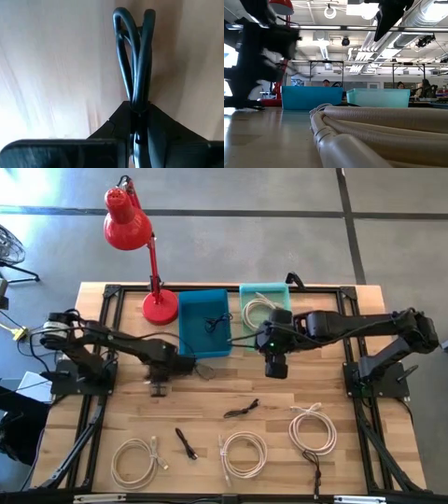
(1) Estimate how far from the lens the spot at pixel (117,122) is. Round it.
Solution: 0.07 m
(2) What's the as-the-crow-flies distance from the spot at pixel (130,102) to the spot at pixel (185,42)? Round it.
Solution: 0.05 m
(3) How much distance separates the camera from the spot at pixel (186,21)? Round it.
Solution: 0.07 m
